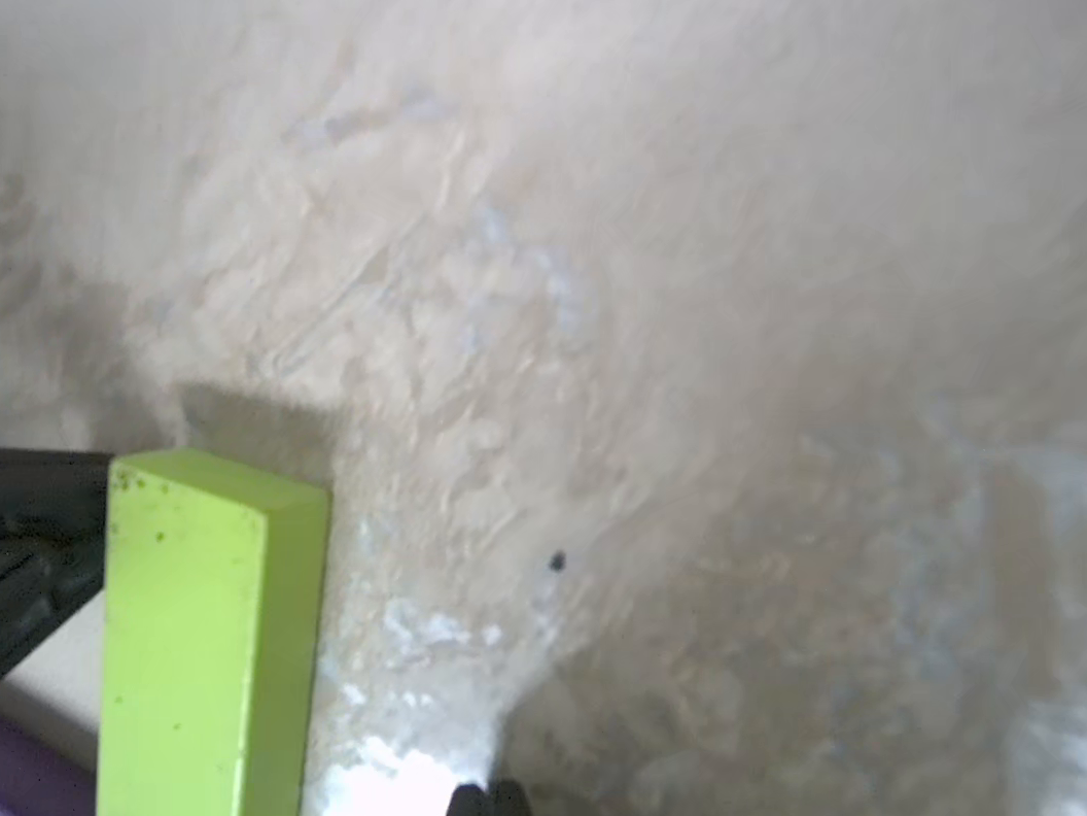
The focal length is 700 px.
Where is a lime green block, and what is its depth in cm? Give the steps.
Position in the image: (203, 683)
Opposite edges: (102, 674), (310, 694)
Apparent size = √((310 - 102)² + (694 - 674)²) = 209 px
True size ≈ 3.3 cm
Depth = focal length × true size / apparent size = 700 × 3.3 / 209 = 11.1 cm
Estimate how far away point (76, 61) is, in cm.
11.7
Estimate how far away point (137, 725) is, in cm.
10.8
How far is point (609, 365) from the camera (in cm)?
8.7
